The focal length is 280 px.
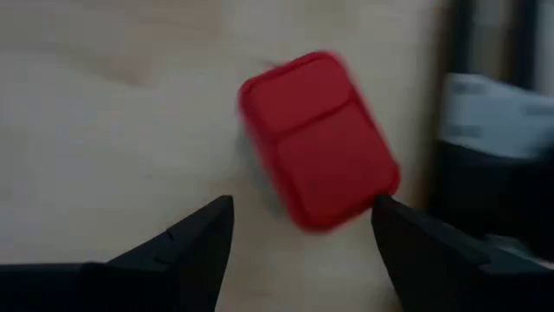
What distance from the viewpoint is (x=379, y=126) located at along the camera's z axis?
192 mm

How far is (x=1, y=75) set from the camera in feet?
0.552

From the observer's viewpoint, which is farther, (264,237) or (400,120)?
(400,120)

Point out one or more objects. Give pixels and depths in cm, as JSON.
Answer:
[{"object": "red tin", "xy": [316, 138], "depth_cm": 11.5}]

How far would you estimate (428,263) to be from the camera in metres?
0.074

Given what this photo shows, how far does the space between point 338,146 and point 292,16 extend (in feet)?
0.405

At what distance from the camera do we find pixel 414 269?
0.264ft

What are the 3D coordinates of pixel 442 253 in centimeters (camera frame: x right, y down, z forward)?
(4.0, 2.4, 6.8)

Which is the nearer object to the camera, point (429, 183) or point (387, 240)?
point (387, 240)

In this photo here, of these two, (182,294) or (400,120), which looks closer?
(182,294)

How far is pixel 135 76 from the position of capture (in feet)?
0.582

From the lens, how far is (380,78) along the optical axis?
0.647ft

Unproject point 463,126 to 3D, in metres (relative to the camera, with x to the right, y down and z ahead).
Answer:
(0.117, -0.019, 0.176)

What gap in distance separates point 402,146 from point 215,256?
0.510 feet

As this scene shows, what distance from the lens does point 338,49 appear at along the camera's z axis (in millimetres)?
196

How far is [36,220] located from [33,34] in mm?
115

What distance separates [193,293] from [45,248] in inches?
5.75

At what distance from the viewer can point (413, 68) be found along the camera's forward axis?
0.201 meters
